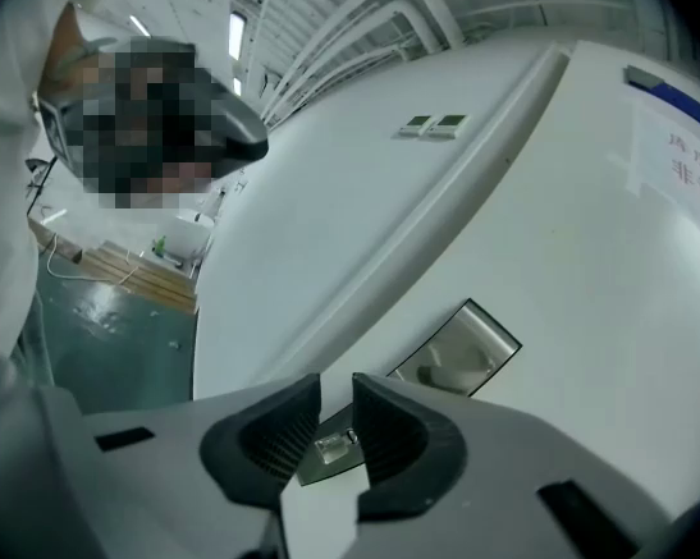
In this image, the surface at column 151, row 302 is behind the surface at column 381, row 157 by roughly 626 mm.
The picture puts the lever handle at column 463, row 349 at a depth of 190 mm.
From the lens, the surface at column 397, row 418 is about 68 mm away.
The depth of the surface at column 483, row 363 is 173 mm.
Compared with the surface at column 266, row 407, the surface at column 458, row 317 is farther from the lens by 143 mm.
